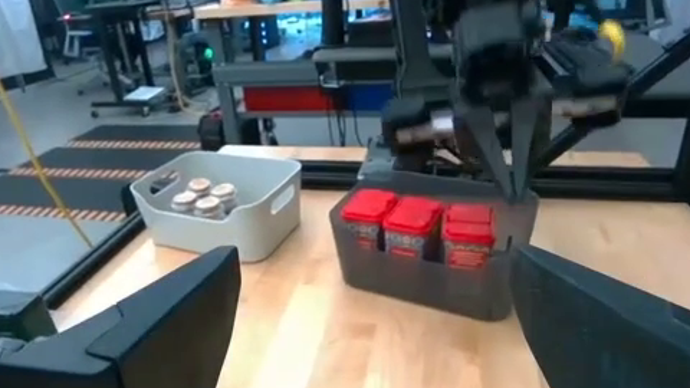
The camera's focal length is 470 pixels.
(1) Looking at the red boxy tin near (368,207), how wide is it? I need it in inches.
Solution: Close to 1.8 in.
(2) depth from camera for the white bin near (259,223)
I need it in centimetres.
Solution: About 53.7 cm from the camera.
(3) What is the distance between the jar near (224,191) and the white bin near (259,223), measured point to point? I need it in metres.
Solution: Roughly 0.099 m in a straight line.
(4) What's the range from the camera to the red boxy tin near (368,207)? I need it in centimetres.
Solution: It's roughly 48.4 cm from the lens.
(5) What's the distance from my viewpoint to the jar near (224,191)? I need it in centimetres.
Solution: About 61.0 cm.
